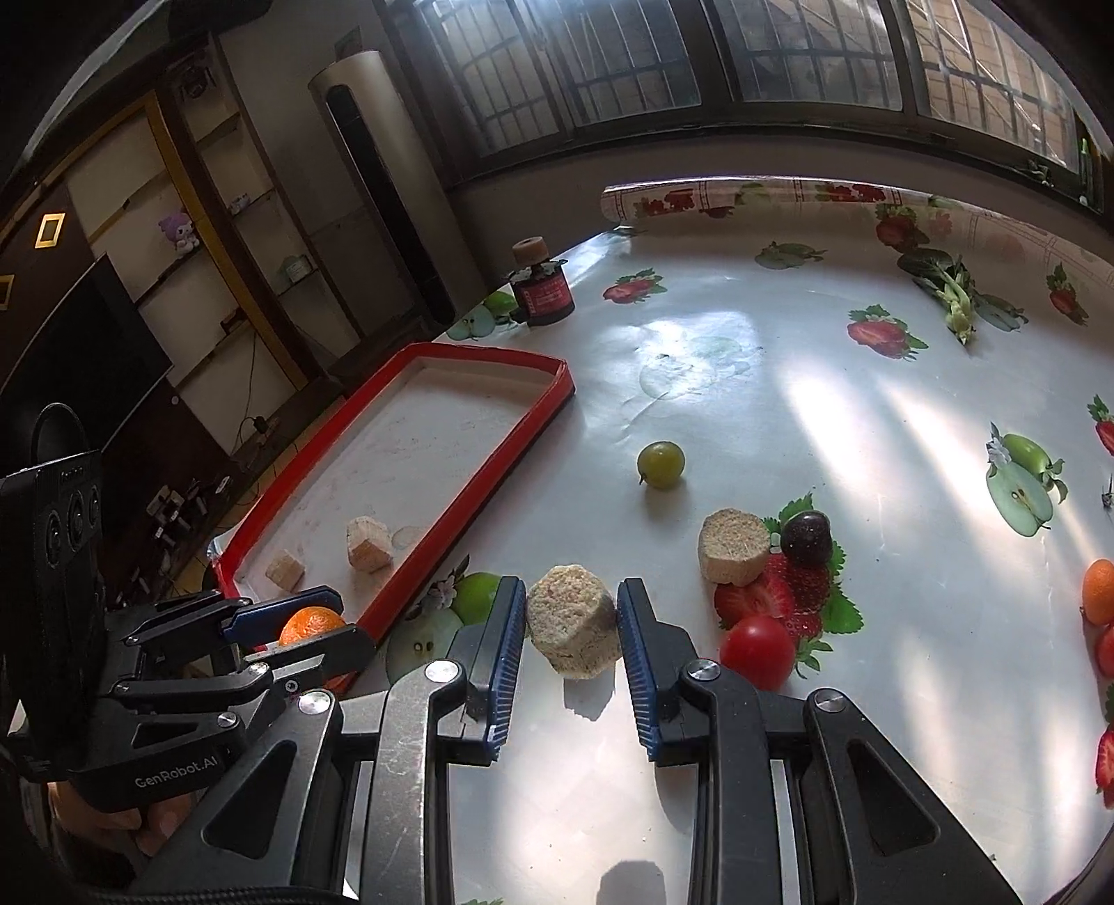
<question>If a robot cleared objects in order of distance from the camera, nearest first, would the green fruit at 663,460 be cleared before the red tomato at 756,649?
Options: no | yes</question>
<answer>no</answer>
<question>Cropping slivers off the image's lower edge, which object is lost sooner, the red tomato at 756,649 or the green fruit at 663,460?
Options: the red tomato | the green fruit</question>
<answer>the red tomato</answer>
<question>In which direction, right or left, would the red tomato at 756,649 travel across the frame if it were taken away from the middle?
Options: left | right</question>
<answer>right</answer>
